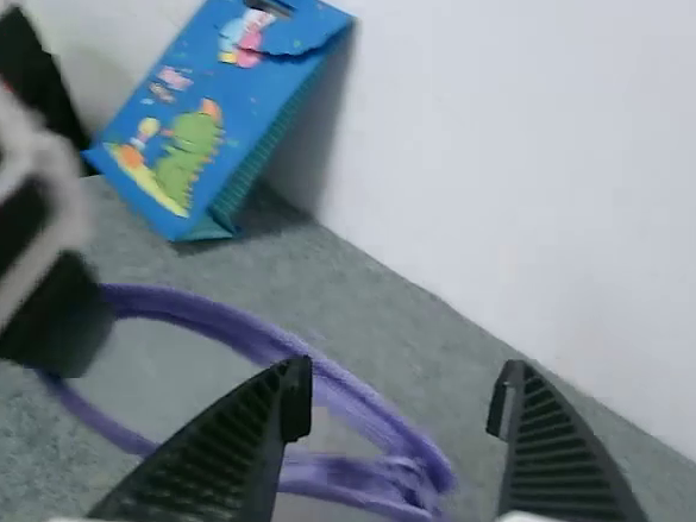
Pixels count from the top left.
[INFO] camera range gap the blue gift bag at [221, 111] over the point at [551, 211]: 7.9 cm
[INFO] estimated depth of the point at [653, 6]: 31.3 cm
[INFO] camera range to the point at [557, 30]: 35.0 cm
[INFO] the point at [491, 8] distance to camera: 37.1 cm
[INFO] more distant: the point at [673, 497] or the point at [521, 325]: the point at [521, 325]
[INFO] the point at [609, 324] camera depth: 40.4 cm
